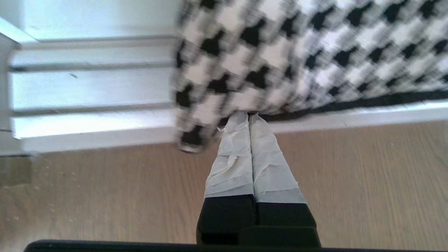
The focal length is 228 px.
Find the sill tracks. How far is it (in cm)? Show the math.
Pixel: (91, 84)
Endpoints: (91, 41), (96, 147)
Size in the image = sqrt((96 - 91)^2 + (147 - 41)^2) = 106 px
True size ≈ 10.8 cm
Distance from the camera = focal length * true size / size in the image = 228 * 10.8 / 106 = 23.2 cm
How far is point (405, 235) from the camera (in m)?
0.304
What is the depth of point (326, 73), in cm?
13.8
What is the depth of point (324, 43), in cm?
12.9
